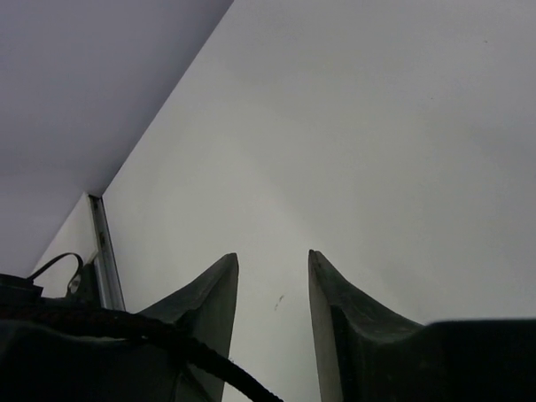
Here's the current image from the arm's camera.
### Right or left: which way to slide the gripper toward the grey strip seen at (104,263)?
left

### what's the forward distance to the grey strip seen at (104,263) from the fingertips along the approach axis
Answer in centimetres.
19

